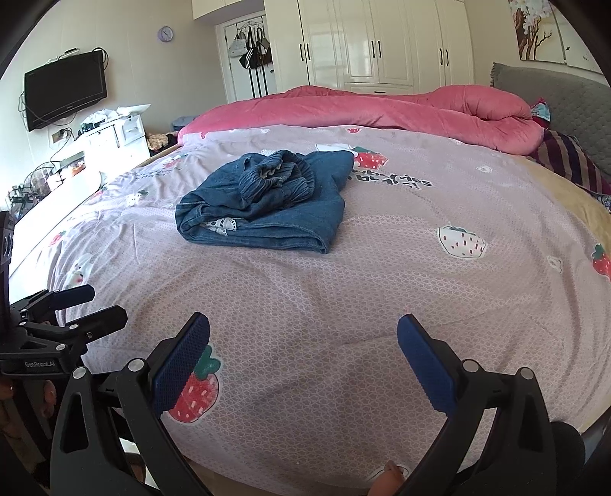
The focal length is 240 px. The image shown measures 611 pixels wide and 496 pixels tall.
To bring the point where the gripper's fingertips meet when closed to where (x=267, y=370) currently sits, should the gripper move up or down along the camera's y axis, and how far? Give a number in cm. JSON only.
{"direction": "down", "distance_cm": 4.0}

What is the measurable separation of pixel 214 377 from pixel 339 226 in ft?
0.60

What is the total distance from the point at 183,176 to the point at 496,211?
0.61m

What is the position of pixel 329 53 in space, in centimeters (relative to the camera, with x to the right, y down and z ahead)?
(29.6, -220.8, 190.1)

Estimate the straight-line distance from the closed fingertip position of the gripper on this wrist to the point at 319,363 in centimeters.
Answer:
3.5

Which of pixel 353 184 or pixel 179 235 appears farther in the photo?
pixel 353 184

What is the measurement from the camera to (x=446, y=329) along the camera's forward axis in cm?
13.0

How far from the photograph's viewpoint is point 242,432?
4.22 inches

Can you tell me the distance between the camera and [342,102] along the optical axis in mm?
650

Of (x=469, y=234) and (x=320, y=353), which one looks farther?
(x=469, y=234)

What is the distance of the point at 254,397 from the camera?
0.12 m

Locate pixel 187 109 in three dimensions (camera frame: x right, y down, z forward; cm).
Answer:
(-140.3, -172.0, 219.9)

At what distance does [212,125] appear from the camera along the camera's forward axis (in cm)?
82.0

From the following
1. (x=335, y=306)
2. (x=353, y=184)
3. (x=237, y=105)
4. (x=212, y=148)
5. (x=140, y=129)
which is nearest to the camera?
(x=335, y=306)

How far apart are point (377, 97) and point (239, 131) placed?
486mm

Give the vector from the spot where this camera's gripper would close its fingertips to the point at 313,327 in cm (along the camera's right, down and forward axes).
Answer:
(0.6, 1.6, 2.5)

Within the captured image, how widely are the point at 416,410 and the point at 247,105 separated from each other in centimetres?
107.0

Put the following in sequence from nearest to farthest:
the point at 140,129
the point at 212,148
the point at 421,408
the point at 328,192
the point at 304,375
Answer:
the point at 421,408 < the point at 304,375 < the point at 328,192 < the point at 212,148 < the point at 140,129

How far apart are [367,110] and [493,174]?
1.497 ft

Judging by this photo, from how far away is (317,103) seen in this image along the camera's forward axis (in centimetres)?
67.8

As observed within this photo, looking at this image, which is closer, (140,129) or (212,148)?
(212,148)

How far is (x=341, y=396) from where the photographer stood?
0.381ft

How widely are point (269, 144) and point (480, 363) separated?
1.988ft

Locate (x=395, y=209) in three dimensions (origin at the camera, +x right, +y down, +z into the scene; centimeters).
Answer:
(11.3, -5.1, 26.6)

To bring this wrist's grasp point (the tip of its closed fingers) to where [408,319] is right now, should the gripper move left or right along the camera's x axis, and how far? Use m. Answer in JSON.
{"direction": "right", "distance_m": 0.048}

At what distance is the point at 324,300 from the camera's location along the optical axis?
171 millimetres

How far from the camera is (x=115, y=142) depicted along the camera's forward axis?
1132 millimetres
